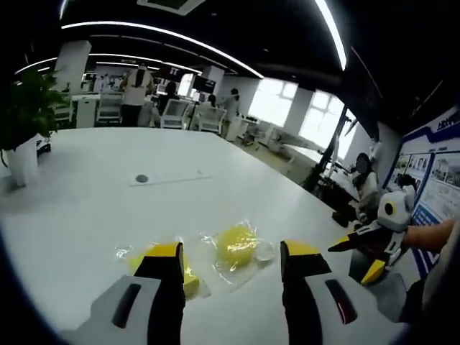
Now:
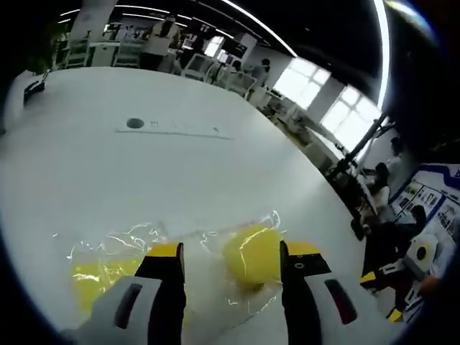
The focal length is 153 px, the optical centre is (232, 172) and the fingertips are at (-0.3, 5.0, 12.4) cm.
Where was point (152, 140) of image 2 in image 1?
[157, 188]
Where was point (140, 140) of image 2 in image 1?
[149, 191]
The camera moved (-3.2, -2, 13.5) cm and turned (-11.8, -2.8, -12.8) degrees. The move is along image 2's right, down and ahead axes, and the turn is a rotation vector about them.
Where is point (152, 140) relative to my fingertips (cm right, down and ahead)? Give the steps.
Same point in image 1: (157, 188)
Lens distortion: significant, but it mostly cancels in the depth
Without the rotation = (157, 188) rotated by (11.8, 2.8, 12.8) degrees = (167, 141)
Shift in x = 167 - 152 = 15 px
Pixels from centre = 167 - 232 = -65 px
Depth = (focal length * move right - pixels from centre * move ahead) / shift = (153 * (-3.2) - (-65) * 13.5) / 15 = (-489.6 - (-877.5)) / 15 = 387.9 / 15 = 25.9 cm
Right of the camera ≈ -15.5 cm
Down from the camera ≈ -6.2 cm
From the fingertips = (right, down, depth) - fingertips = (-15.5, -6.2, 25.9) - (-0.3, 5.0, 12.4) = (-15.2, -11.2, 13.5) cm
Between the fingers? no
